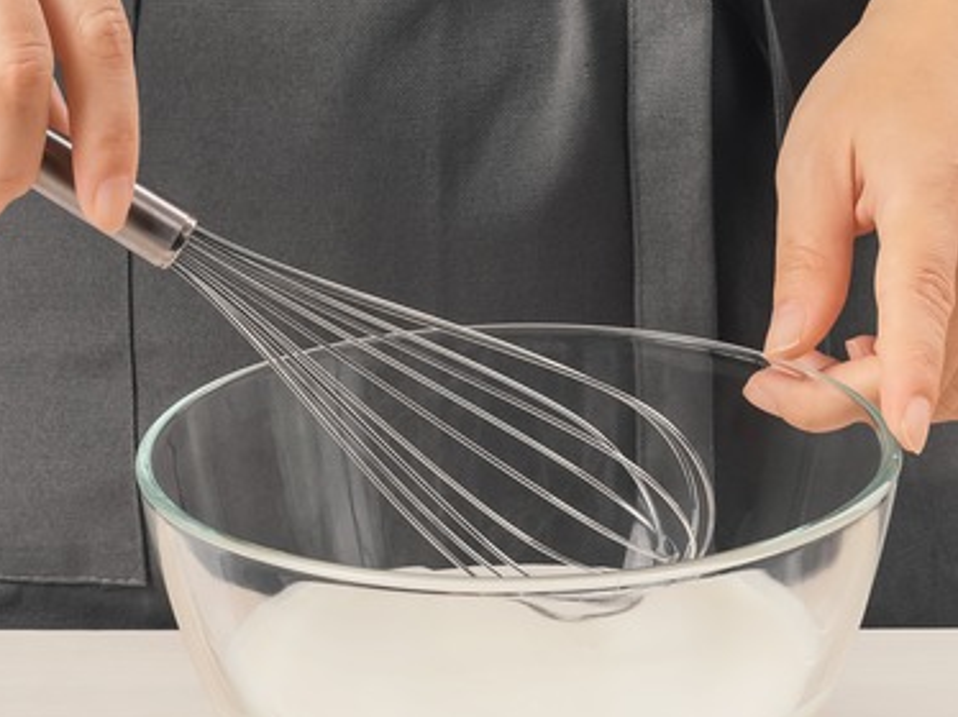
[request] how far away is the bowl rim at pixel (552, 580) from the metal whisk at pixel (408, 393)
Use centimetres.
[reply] Approximately 19.2 cm.
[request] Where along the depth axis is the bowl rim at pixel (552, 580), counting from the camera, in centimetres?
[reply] Maybe 94.2 cm.
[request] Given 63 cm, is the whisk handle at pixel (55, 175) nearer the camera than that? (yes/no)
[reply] No
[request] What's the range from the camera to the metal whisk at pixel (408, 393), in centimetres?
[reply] Roughly 112.5 cm from the viewpoint.
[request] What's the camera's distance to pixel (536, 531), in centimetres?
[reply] Depth: 114.9 cm.
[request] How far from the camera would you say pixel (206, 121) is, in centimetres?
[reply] 128.8 cm.
